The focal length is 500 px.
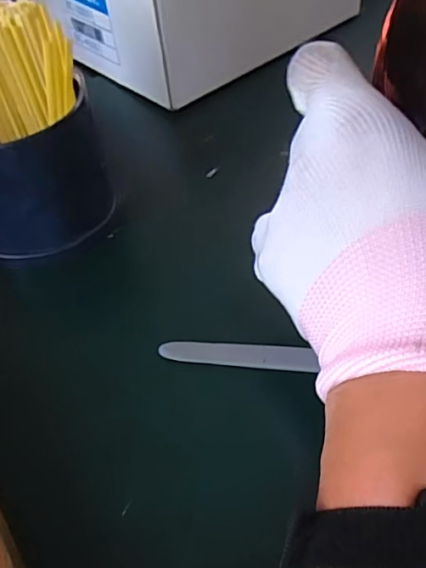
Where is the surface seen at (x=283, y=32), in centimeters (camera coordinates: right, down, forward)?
(6.6, -19.4, 47.9)

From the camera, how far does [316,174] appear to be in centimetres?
19.0

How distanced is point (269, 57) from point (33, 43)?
220 mm

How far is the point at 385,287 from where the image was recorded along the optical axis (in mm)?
170

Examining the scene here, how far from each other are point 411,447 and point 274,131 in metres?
0.329

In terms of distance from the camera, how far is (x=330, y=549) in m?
0.140

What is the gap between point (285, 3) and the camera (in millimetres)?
467

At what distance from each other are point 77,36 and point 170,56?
107 millimetres

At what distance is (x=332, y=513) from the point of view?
0.148 meters

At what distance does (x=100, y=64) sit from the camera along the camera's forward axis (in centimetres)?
47.8

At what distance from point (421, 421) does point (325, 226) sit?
3.08 inches

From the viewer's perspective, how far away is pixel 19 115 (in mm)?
327

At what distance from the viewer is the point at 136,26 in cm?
41.5

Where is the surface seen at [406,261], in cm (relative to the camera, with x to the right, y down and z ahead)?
(6.7, -0.4, 16.8)

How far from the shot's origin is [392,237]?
0.172m

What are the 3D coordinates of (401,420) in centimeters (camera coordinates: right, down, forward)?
(6.1, 4.5, 14.7)
